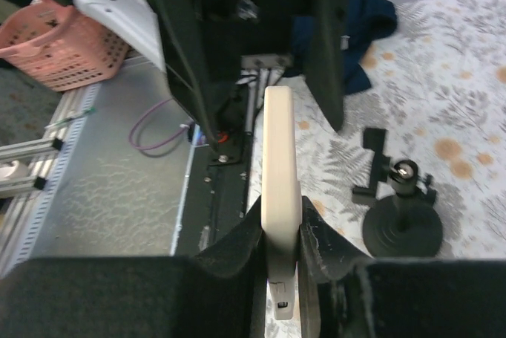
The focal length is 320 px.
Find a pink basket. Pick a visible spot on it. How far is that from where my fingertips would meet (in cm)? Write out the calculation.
Where the fingertips would meet: pixel (284, 203), depth: about 14.9 cm
Pink basket: pixel (61, 44), depth: about 76.0 cm
Ahead = object depth - fingertip depth = 76.0 - 14.9 = 61.1 cm
Right of the fingertips: about -53.7 cm
Down from the fingertips: about -30.2 cm
Distance = sqrt(ahead^2 + right^2 + down^2) = sqrt(61.1^2 + (-53.7)^2 + (-30.2)^2) = 86.8 cm
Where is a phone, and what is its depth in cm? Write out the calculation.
Position in the image: (280, 153)
Edges: (261, 203), (301, 202)
Size in the image = sqrt((301 - 261)^2 + (203 - 202)^2) = 40 px
Actual size: about 1.3 cm
Distance from the camera = focal length * actual size / size in the image = 320 * 1.3 / 40 = 10.4 cm
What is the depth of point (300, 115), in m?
0.627
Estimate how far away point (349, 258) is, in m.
0.077
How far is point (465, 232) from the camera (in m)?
0.445
